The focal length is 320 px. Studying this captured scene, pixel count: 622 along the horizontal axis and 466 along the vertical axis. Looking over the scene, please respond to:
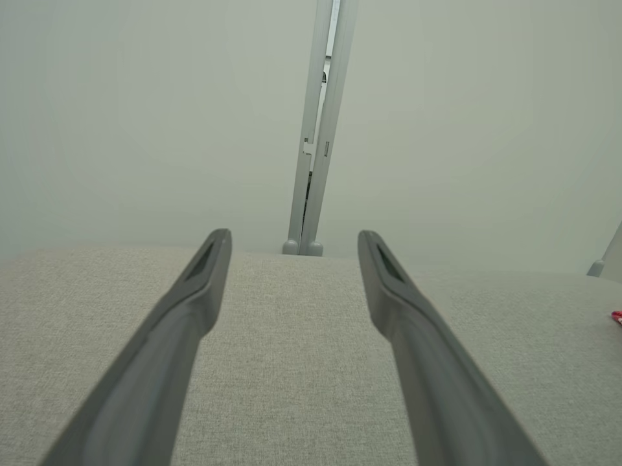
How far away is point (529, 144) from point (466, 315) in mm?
658

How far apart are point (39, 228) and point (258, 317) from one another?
2.317 feet

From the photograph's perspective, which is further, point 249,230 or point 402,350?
point 249,230

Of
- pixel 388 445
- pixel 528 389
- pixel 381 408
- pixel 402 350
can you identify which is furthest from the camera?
pixel 528 389

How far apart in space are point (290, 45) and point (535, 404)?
694 mm

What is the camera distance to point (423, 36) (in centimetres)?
68.3

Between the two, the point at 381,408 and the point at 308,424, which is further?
the point at 381,408

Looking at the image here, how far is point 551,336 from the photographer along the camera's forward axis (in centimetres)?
39.9

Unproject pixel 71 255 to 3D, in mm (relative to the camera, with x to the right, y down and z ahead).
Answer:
(-336, 32, 412)

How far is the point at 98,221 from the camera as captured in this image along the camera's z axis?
71.9cm

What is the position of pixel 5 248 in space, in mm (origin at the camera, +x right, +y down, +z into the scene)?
(-757, 41, 702)

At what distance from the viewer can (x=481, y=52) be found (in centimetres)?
72.0

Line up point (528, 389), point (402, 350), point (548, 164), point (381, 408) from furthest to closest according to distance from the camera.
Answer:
point (548, 164) > point (528, 389) > point (381, 408) > point (402, 350)

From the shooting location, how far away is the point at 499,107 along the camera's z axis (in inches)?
30.82

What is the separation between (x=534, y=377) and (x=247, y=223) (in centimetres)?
62.7

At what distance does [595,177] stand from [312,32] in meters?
0.885

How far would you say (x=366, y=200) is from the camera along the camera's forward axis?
0.826 m

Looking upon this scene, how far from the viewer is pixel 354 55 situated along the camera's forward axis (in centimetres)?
67.4

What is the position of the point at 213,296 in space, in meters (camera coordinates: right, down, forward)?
(-0.026, 0.017, 0.082)

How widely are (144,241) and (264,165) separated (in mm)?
360

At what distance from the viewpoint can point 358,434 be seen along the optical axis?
0.806 ft

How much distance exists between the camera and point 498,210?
35.88 inches

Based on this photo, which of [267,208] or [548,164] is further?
[548,164]
